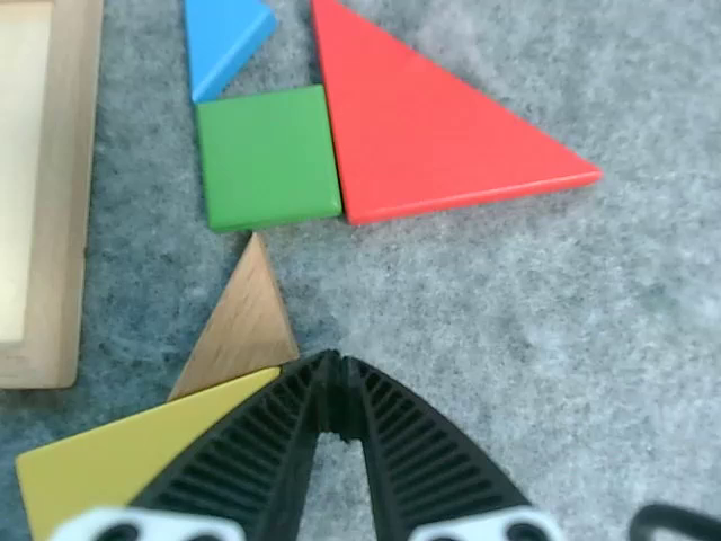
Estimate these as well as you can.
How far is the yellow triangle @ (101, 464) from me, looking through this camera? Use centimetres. Approx. 11.5 cm.
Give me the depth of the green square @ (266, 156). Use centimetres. Approx. 13.6 cm.
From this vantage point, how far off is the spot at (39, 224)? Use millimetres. Approx. 137 mm.
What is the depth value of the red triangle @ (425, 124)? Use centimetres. Approx. 13.7 cm.
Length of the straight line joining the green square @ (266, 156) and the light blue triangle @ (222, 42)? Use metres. Approx. 0.036 m.
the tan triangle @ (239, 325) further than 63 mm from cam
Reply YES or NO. YES.
